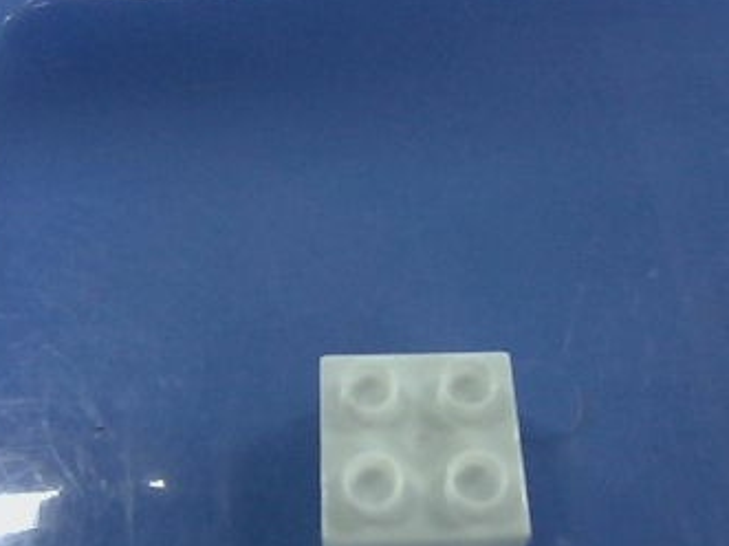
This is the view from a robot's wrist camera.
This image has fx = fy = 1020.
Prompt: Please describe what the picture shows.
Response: The picture shows a whitish toy building brick with four round studs on a shiny, scratched blue surface.

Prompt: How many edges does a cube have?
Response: Twelve edges.

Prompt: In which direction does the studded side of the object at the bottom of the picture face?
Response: Upwards, towards the camera.

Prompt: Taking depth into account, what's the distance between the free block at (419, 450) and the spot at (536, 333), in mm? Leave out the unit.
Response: 45

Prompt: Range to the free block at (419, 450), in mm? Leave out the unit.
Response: 164

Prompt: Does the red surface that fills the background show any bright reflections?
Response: The surface is blue, not red, and it does show bright reflections.

